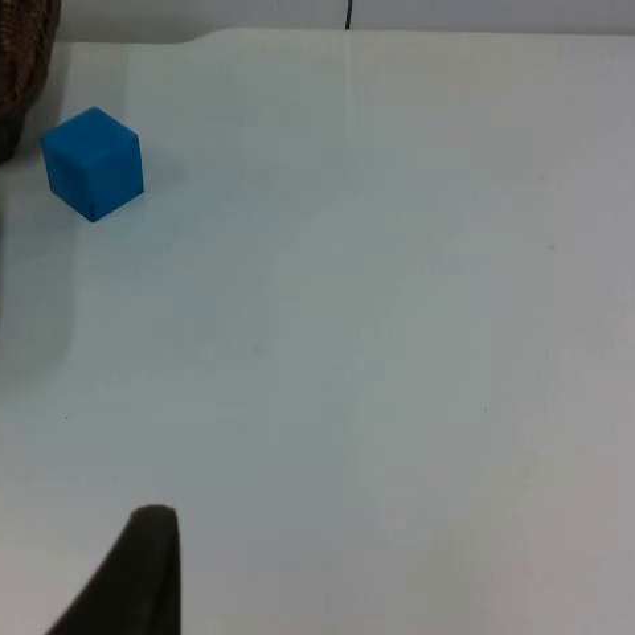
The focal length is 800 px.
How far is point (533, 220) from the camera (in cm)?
56.7
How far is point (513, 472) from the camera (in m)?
0.44
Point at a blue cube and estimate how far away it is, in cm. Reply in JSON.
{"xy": [94, 163], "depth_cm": 53.5}
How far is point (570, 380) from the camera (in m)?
0.48
